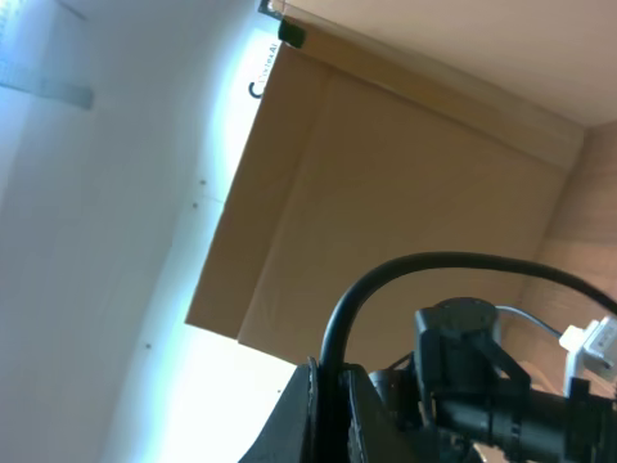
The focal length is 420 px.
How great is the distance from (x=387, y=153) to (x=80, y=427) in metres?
2.539

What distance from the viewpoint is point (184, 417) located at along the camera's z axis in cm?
250.3

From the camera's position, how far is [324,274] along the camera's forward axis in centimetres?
101.2

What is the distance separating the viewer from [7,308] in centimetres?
241.9

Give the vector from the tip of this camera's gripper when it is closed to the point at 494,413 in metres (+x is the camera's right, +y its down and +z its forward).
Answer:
(0.146, 0.114, 0.235)

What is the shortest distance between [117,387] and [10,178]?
4.297 ft

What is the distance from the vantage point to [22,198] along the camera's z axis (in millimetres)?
2353

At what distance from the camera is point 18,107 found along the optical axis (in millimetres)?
2187

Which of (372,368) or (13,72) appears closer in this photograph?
(372,368)

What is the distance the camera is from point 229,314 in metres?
1.042

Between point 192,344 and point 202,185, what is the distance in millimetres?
917

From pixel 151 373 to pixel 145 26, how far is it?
194.4 cm

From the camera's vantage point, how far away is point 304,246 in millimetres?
1009

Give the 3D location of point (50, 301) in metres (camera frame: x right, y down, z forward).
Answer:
(-1.448, 0.396, 2.424)

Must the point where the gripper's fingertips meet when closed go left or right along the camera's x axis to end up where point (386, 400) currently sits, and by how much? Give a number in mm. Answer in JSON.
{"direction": "right", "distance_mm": 63}

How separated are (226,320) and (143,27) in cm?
193.2

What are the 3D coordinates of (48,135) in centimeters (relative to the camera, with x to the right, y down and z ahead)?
(-140.2, -51.8, 232.1)

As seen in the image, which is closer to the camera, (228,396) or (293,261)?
(293,261)

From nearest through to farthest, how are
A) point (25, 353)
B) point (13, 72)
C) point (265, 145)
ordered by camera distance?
1. point (265, 145)
2. point (13, 72)
3. point (25, 353)

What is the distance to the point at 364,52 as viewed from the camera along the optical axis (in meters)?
0.930

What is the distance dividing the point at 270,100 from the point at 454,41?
41.6cm

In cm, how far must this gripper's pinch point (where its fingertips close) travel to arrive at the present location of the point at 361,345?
95.7

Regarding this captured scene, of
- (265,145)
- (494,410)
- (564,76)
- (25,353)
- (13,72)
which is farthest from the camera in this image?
(25,353)

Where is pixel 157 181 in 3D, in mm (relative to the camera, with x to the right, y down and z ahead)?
(-835, -275, 2370)

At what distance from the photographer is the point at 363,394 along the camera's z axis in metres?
0.075

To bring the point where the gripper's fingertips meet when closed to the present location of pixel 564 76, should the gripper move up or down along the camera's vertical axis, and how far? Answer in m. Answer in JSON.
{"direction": "up", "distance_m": 0.332}

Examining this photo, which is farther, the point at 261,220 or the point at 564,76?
the point at 261,220
